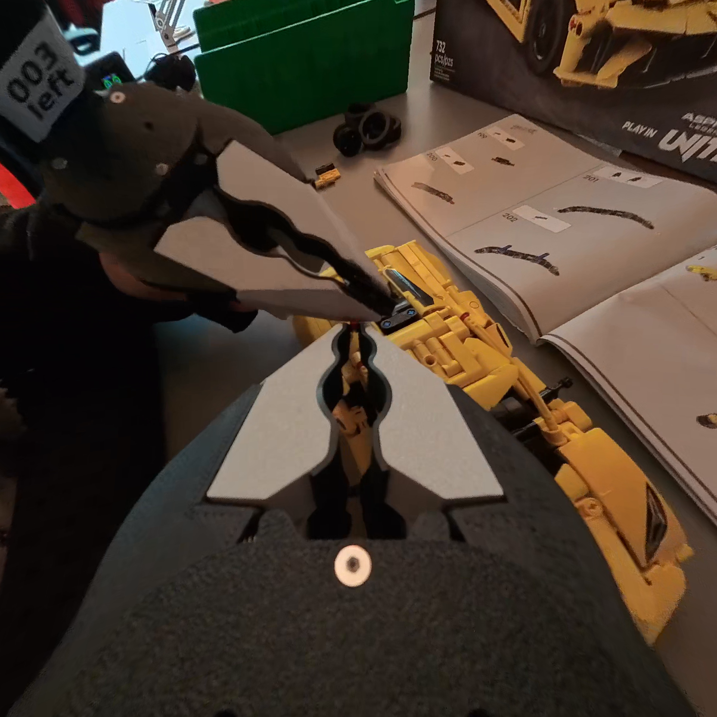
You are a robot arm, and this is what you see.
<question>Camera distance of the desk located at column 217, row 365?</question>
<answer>~261 mm</answer>
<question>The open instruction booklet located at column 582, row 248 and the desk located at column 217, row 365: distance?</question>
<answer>~314 mm</answer>
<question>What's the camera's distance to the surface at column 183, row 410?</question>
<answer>~245 mm</answer>
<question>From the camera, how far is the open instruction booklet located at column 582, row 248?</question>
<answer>~238 mm</answer>
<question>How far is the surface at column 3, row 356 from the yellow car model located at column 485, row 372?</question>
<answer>~356 mm</answer>
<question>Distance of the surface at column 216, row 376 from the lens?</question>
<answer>~256 mm</answer>
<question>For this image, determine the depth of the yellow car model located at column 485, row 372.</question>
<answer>~152 mm</answer>
